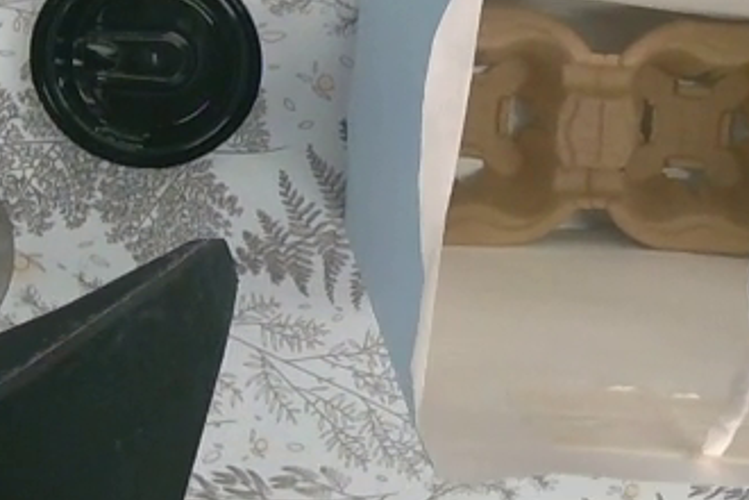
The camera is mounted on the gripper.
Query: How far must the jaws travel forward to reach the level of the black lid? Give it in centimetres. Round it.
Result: Approx. 19 cm.
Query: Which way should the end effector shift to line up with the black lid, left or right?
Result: Easy: left.
